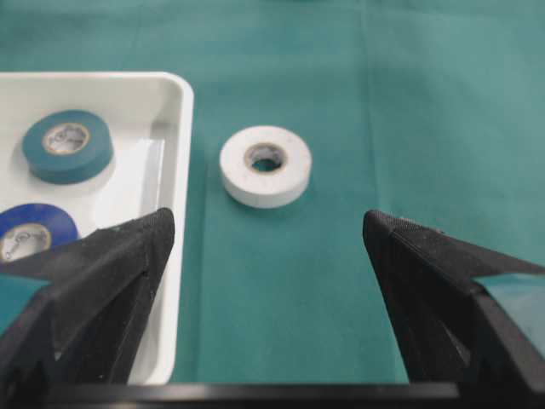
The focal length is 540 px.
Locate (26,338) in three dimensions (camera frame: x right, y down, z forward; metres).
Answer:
(-0.040, 0.023, 0.090)

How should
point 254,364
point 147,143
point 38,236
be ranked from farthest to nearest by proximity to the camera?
point 147,143 → point 38,236 → point 254,364

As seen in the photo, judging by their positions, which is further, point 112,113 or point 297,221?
point 112,113

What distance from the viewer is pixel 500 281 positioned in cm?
9.8

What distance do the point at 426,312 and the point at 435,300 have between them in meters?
0.023

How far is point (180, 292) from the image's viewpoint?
39.2 centimetres

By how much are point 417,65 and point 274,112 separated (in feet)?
0.543

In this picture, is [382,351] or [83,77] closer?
[382,351]

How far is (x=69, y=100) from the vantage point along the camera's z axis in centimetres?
47.6

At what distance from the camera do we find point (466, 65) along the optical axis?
55.7cm

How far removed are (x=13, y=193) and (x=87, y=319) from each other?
370 millimetres

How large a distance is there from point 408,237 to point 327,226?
0.302 m

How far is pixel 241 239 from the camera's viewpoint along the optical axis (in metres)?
0.421

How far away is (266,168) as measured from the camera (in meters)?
0.463

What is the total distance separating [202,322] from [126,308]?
9.76 inches

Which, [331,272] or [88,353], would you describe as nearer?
[88,353]

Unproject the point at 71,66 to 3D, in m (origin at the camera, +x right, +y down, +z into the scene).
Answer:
(-0.191, -0.134, 0.539)

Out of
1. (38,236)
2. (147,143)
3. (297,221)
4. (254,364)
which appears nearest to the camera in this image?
(254,364)

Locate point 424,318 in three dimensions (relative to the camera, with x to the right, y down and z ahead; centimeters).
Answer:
(3.9, 2.9, 13.2)

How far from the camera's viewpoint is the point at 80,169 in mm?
435

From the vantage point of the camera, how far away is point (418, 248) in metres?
0.120

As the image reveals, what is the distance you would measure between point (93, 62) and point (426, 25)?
358 mm

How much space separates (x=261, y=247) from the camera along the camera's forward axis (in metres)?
0.417
